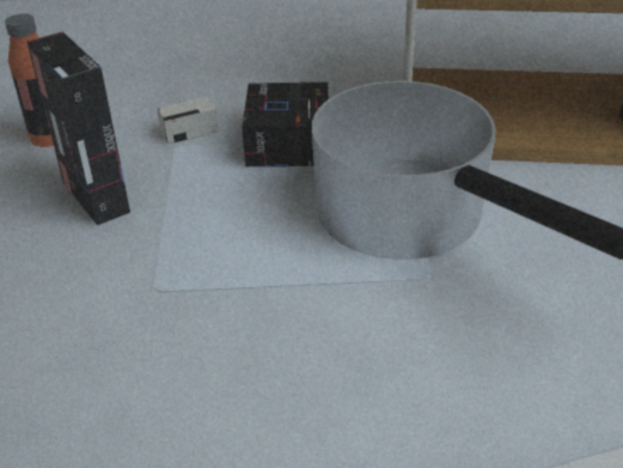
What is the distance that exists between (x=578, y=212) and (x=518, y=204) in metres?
0.052

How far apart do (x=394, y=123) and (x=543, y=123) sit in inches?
7.03

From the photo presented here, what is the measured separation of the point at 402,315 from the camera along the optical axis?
28.11 inches

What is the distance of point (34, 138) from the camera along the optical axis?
3.067 feet

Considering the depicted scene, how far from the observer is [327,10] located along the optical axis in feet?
3.977

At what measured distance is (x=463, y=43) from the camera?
1.116 metres

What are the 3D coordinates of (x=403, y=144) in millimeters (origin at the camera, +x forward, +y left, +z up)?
(880, -98, 95)

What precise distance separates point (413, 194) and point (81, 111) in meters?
0.307

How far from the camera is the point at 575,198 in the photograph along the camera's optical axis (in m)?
0.840

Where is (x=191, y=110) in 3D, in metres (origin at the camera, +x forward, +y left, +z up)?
(0.932, 0.135, 0.139)

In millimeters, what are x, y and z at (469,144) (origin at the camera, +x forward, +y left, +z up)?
(830, -158, 90)

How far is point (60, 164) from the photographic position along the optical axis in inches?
33.80

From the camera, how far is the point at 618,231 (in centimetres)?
59.7

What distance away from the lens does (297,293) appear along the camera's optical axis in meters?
0.738

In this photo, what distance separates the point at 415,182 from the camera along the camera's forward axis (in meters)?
0.712
